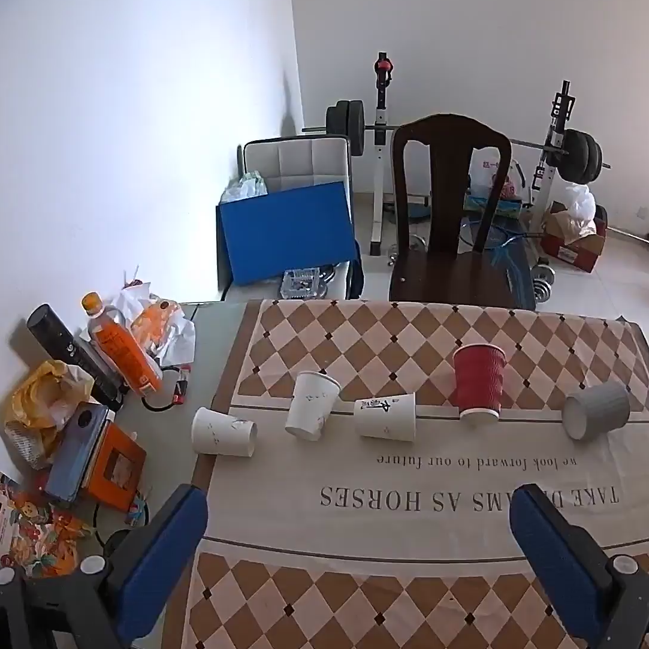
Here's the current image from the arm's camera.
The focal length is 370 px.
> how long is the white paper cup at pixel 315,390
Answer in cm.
~10.1 cm
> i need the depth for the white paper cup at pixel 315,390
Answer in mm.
~549 mm
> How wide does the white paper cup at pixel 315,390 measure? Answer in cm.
~5.8 cm
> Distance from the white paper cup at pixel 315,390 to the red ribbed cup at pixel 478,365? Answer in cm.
~25.3 cm
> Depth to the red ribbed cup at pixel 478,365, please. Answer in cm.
~55.1 cm
